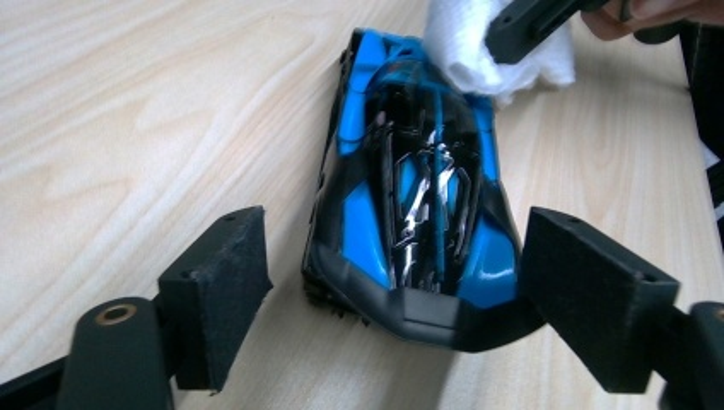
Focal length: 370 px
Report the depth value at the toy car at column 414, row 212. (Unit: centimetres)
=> 9.3 cm
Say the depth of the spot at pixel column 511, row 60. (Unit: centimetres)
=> 14.9 cm
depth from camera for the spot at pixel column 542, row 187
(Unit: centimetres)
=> 17.3 cm
